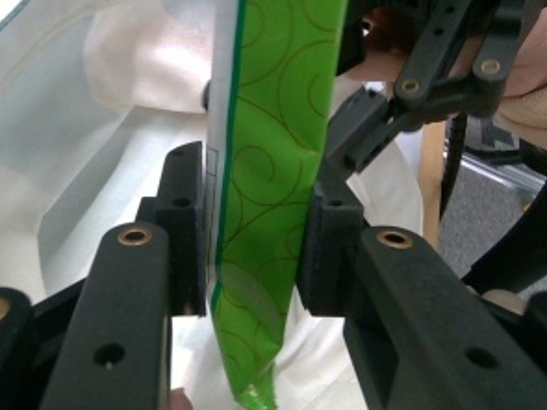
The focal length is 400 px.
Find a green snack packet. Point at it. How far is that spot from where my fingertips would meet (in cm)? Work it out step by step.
Where the fingertips would meet: pixel (232, 170), depth ≈ 10.8 cm
Green snack packet: pixel (282, 8), depth ≈ 7.4 cm
Ahead = object depth − fingertip depth = 7.4 − 10.8 = -3.4 cm
Right of the fingertips ≈ 0.8 cm
Down from the fingertips ≈ -2.9 cm
Distance = √(ahead² + right² + down²) = √((-3.4)² + 0.8² + (-2.9)²) = 4.5 cm
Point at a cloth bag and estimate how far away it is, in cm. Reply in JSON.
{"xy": [88, 75], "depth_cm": 26.3}
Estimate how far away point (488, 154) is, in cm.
115.9
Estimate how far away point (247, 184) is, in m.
0.088
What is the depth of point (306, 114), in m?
0.082
